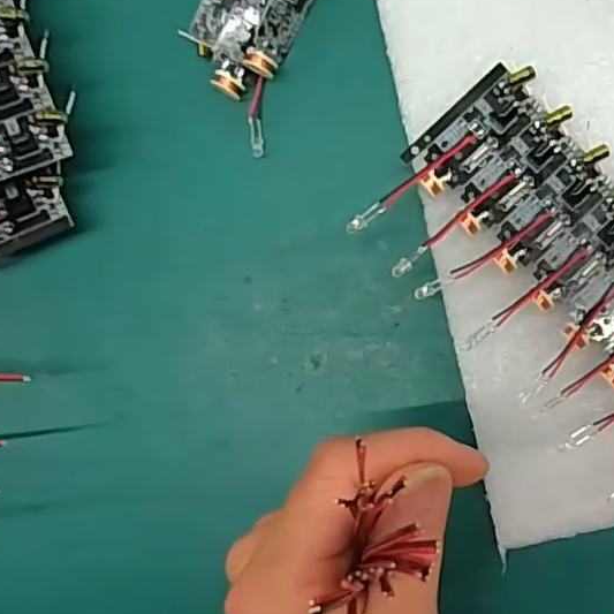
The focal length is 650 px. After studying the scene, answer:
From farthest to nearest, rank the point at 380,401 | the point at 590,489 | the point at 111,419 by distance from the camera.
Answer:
the point at 111,419 > the point at 380,401 > the point at 590,489

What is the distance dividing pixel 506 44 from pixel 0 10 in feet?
0.491

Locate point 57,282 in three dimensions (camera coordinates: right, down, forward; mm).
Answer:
(-77, -7, 233)

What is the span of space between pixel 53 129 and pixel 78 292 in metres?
0.051

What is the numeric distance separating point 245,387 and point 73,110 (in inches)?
3.84

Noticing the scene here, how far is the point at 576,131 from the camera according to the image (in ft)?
0.604

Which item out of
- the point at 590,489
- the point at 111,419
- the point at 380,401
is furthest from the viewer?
the point at 111,419

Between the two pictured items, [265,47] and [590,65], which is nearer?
[590,65]

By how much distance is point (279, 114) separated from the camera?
0.220 m

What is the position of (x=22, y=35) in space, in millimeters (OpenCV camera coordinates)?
(-80, -79, 219)

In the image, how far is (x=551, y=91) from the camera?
0.615 ft

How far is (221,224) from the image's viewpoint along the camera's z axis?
22.1 centimetres

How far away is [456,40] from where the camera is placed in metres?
0.195

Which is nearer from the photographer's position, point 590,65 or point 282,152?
point 590,65

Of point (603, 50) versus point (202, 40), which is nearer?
point (603, 50)

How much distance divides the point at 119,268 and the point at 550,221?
0.455 ft

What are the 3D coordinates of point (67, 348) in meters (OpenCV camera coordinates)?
(-0.076, 0.015, 0.236)

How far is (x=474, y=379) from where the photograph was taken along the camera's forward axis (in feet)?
0.635

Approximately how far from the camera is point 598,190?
18.2cm

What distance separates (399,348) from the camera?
0.210m

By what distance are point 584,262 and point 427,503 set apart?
0.090 m

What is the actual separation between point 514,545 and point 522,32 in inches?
6.19

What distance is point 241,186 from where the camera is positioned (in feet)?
0.723
